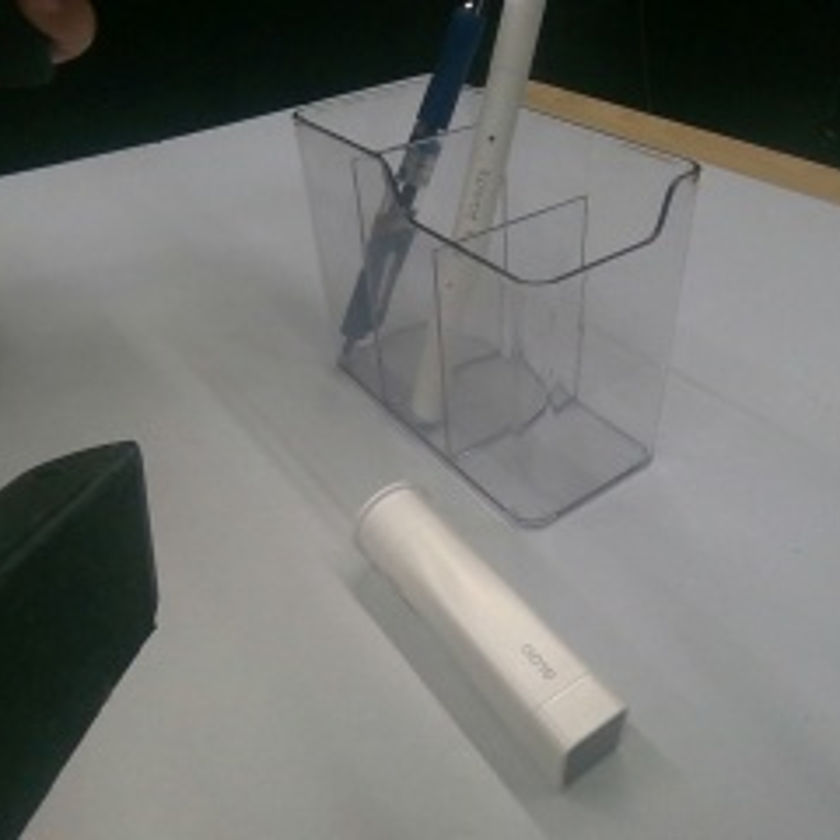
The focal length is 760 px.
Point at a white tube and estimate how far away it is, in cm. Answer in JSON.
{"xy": [561, 712], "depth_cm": 16.7}
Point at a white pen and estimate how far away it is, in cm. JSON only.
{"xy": [474, 204], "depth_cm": 25.7}
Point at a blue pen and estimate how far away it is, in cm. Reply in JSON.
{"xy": [390, 232], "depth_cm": 22.9}
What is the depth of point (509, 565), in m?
0.228
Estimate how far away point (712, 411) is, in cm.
28.0
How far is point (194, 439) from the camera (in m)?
0.284
